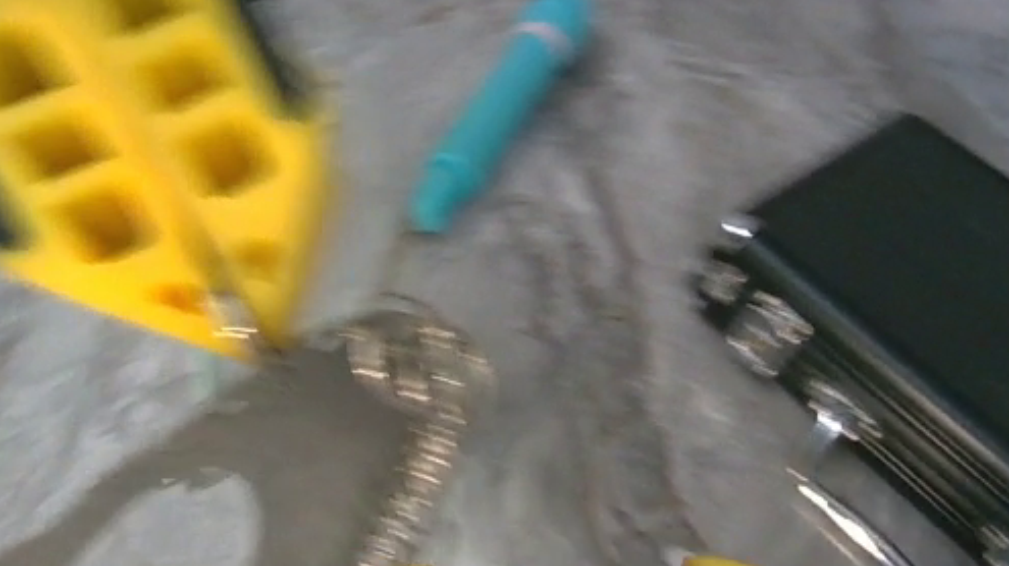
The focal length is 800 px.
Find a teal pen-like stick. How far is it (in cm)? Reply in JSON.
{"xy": [500, 106], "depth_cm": 45.6}
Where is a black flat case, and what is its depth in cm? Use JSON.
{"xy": [999, 341], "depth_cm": 36.9}
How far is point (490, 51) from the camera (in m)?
0.543
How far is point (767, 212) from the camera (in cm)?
39.2
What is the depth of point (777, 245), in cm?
37.7
